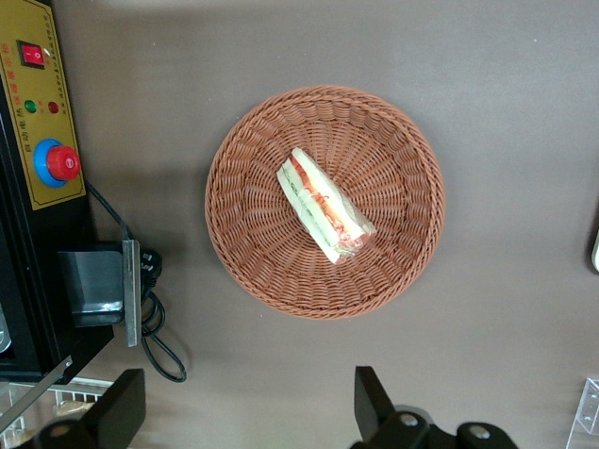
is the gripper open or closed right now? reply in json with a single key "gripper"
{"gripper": "open"}
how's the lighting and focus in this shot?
it's evenly lit and mostly sharp, with soft shadows on the grey surface.
I want to know how far the spot @ [324, 207] is from pixel [579, 263].
38.0 centimetres.
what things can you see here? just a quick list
wicker basket, wrapped sandwich-like food, black machine with yellow panel, black cable, white wire basket, gripper fingers
